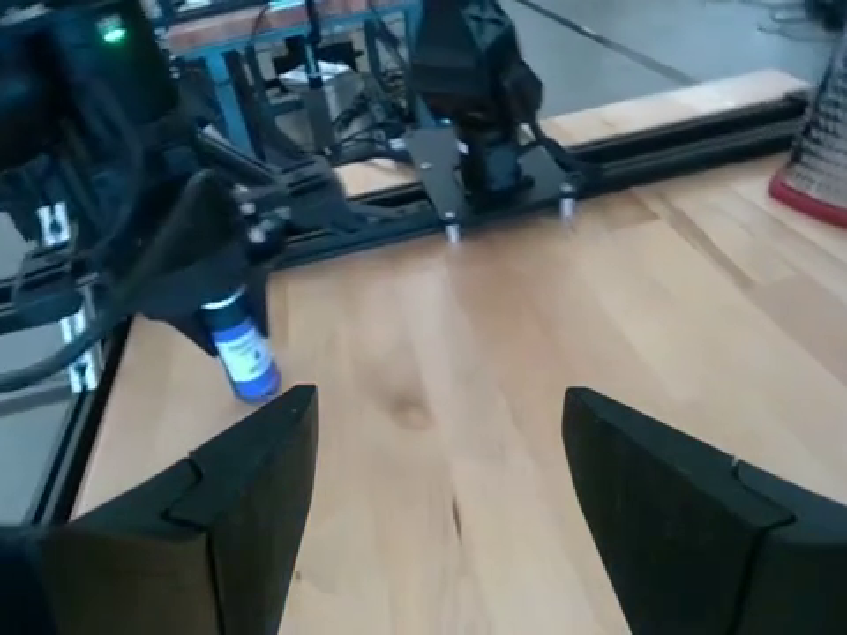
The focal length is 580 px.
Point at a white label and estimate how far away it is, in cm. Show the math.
Position in the image: (244, 353)
Edge pixels: (225, 365), (267, 346)
Size in the image = √((267 − 225)² + (365 − 346)²) = 46 px
Physical size ≈ 3.0 cm
Distance = focal length × physical size ÷ size in the image = 580 × 3.0 ÷ 46 = 37.8 cm
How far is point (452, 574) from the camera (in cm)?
28.7
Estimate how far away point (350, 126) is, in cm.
268.4
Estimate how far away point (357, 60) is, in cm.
301.4
